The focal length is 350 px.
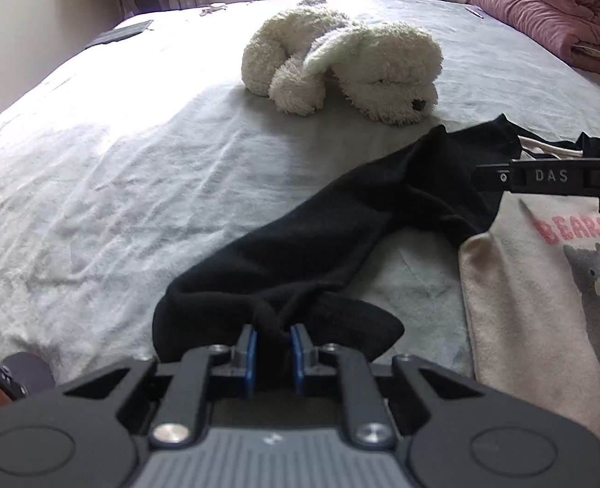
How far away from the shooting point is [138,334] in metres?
0.199

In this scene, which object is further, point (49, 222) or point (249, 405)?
point (49, 222)

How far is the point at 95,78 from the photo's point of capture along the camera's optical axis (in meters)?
0.635

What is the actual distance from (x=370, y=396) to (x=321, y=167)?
0.254m

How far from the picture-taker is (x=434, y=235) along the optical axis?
0.797 ft

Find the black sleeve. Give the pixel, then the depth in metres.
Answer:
[323, 244], 0.219 metres

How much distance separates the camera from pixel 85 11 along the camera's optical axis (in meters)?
1.452

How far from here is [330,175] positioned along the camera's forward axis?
0.298 m

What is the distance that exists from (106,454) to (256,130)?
0.348m

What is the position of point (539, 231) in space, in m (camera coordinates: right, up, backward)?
(0.199, 0.011, -0.236)

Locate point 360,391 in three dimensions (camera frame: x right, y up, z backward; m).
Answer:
(0.015, -0.035, -0.077)

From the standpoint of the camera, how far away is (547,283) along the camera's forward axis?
0.206 meters

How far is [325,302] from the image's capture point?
0.574 feet

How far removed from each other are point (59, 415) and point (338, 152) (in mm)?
308

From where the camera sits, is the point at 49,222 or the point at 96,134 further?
the point at 96,134

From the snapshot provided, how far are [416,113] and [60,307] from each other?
391 mm

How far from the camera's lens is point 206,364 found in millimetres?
90

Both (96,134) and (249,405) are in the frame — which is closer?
(249,405)
